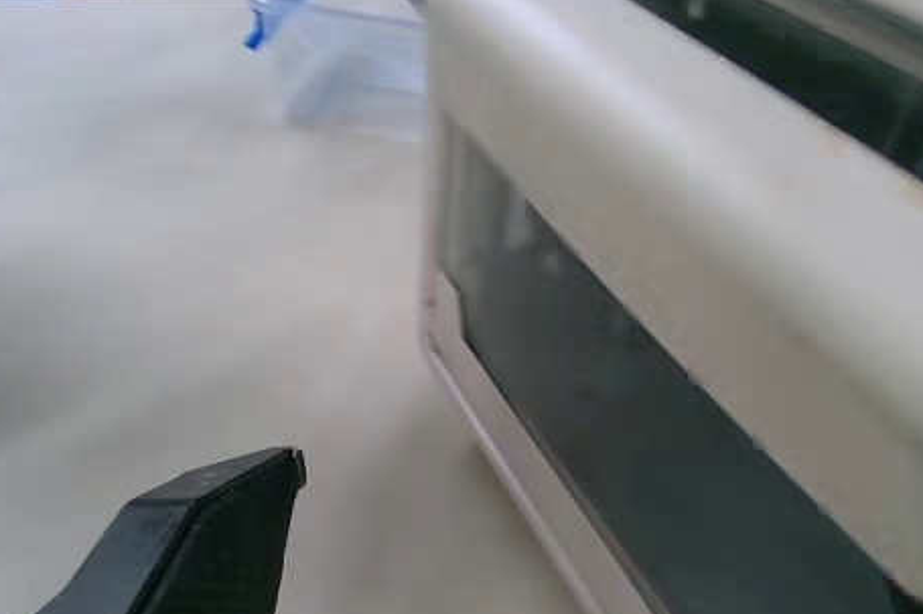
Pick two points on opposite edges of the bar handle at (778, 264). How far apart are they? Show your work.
Physical size ≈ 3.1 cm
Edges: (703, 386), (855, 141)
Size in the image = √((855 - 703)² + (386 - 141)²) = 288 px
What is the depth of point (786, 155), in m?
0.084
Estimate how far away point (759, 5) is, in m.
0.109
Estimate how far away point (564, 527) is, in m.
0.192
